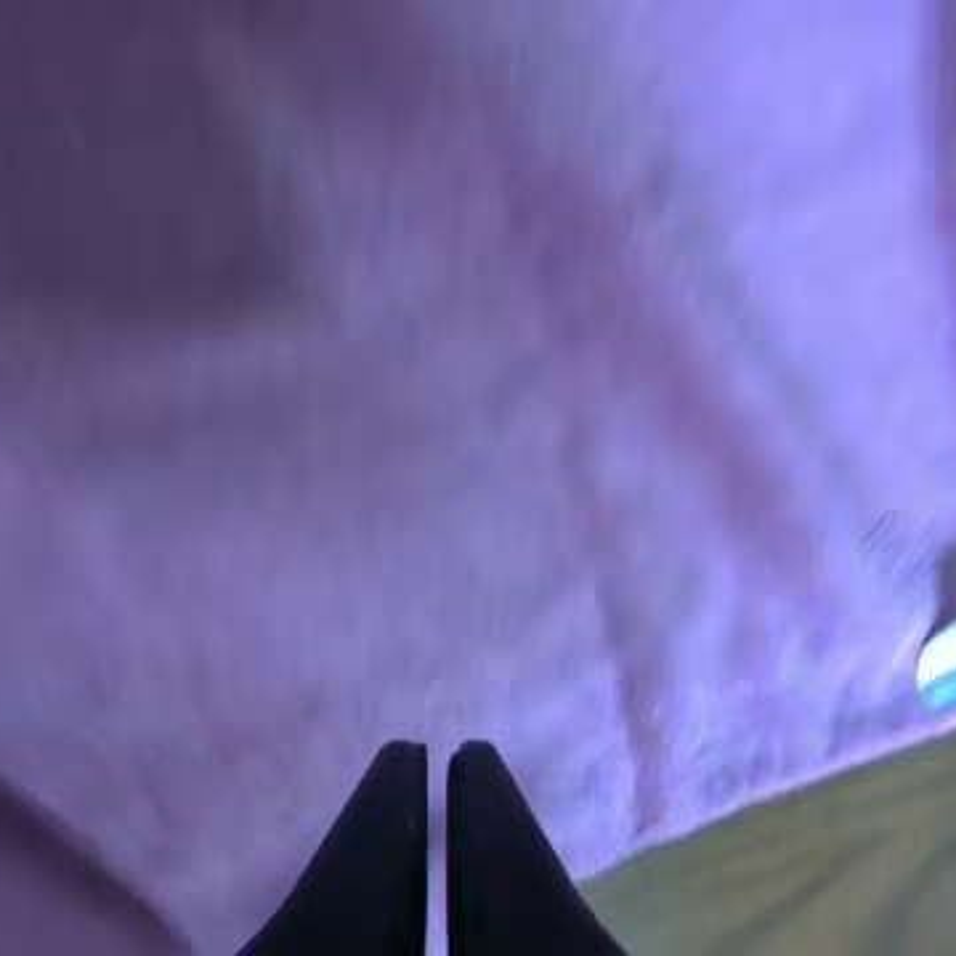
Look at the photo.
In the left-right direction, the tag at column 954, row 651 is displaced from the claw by 0.137m to the right.
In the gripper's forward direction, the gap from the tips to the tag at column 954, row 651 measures 0.110m.
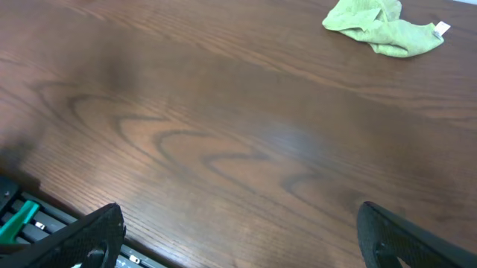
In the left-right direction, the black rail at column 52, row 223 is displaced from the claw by 0.275m to the left.
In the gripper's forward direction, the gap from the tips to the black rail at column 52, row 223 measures 0.194m.
